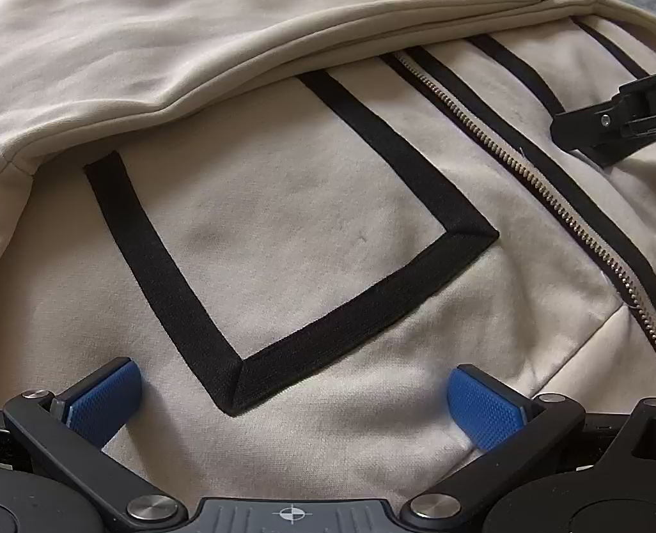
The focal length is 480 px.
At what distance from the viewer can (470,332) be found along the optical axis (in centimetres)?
15.8

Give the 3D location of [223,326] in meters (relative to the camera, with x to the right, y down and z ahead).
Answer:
(-0.033, 0.019, 0.151)

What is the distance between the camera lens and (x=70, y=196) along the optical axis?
172mm

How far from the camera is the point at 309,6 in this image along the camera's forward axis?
0.25 m

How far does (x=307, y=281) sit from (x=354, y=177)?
0.161 feet

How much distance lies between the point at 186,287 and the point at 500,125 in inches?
6.13

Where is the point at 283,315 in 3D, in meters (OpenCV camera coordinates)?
(-0.014, 0.016, 0.155)

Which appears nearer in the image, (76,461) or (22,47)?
(76,461)

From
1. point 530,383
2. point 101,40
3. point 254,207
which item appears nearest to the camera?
point 530,383

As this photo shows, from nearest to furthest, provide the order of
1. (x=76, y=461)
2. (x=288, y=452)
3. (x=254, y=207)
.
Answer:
(x=76, y=461)
(x=288, y=452)
(x=254, y=207)

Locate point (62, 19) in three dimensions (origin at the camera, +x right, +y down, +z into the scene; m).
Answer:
(-0.150, -0.143, 0.219)

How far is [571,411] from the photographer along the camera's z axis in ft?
0.29

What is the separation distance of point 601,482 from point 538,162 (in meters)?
0.16

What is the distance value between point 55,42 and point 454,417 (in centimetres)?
25.1

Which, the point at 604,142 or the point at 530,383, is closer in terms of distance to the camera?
the point at 530,383

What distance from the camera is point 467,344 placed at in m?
0.16

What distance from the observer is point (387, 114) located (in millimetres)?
207

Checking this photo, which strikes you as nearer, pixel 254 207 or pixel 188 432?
pixel 188 432

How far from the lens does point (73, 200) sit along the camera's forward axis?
17.1cm

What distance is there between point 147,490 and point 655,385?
180 mm

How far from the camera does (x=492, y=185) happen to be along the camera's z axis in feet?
0.61

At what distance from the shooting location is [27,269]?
152 mm

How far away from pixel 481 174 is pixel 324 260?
0.254 feet
